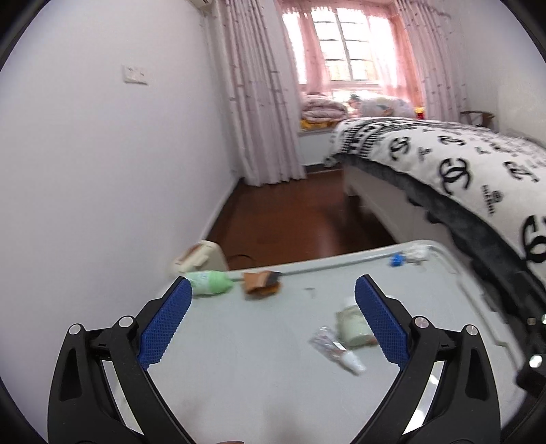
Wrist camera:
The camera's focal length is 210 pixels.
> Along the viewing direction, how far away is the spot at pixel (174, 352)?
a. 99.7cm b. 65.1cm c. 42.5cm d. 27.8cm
d.
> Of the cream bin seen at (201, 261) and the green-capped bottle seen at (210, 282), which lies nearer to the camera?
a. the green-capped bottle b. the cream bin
a.
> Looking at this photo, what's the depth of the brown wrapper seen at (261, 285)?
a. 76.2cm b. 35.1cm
b.
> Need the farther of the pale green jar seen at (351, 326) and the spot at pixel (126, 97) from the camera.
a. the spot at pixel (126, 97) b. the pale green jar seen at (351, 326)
a.
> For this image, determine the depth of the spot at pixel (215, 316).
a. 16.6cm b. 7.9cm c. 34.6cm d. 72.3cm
c.
